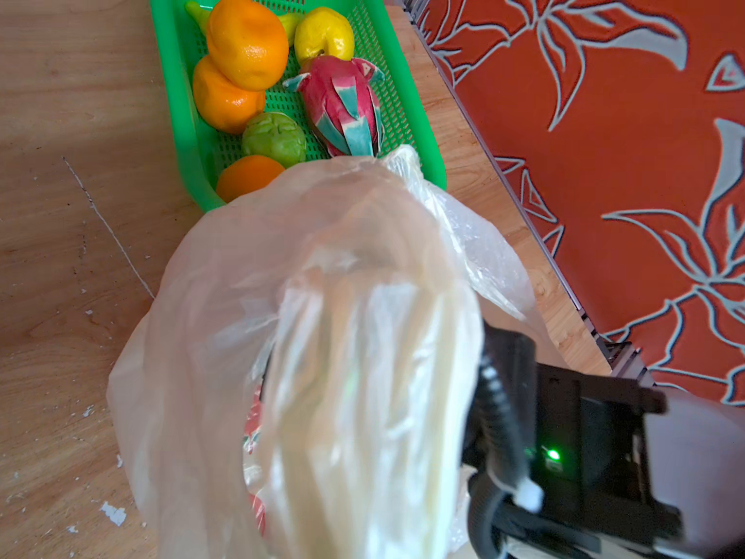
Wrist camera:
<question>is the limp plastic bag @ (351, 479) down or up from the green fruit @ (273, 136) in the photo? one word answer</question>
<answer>down</answer>
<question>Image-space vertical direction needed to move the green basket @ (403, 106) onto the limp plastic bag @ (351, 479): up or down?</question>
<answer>down</answer>
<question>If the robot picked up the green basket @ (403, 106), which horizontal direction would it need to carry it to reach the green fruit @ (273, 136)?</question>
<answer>left</answer>
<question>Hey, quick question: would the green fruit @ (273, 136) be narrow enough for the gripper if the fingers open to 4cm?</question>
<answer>no</answer>
